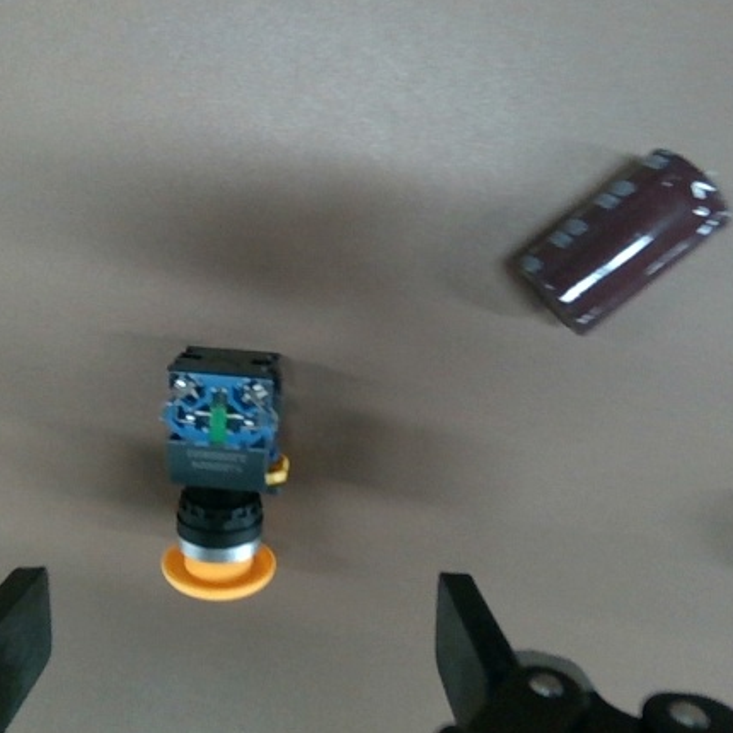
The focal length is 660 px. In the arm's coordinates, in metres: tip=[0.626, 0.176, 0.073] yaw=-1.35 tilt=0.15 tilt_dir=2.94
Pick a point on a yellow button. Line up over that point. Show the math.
Yellow button: at (219, 466)
Where the gripper would land: (266, 496)
Gap right in the picture ~ -0.015 m
Gap up in the picture ~ 0.011 m
Picture right, in the arm's axes = (cos(yaw), sin(yaw)) = (cos(-1.35), sin(-1.35)) = (0.219, -0.976)
Picture up, in the arm's axes = (-sin(yaw), cos(yaw)) = (0.976, 0.219)
Move = gap right * picture right + gap up * picture up = -0.015 * (0.219, -0.976) + 0.011 * (0.976, 0.219) = (0.007, 0.017) m
Goal = tip + move = (0.626, 0.176) + (0.007, 0.017) = (0.633, 0.193) m
Length of the move = sqrt(0.007**2 + 0.017**2) = 0.018 m
Lined up to begin with (within 0.02 m)? 0.018 < 0.02, so yes
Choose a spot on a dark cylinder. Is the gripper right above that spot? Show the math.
Dark cylinder: at (621, 241)
Where the gripper would land: (266, 496)
Gap right in the picture ~ 0.102 m
Gap up in the picture ~ 0.081 m
Picture right, in the arm's axes = (cos(yaw), sin(yaw)) = (cos(-1.35), sin(-1.35)) = (0.219, -0.976)
Picture up, in the arm's axes = (-sin(yaw), cos(yaw)) = (0.976, 0.219)
Move = gap right * picture right + gap up * picture up = 0.102 * (0.219, -0.976) + 0.081 * (0.976, 0.219) = (0.101, -0.082) m
Goal = tip + move = (0.626, 0.176) + (0.101, -0.082) = (0.727, 0.094) m
Length of the move = sqrt(0.101**2 + (-0.082)**2) = 0.130 m
Lined up (within 0.02 m)? 0.130 >= 0.02, so no
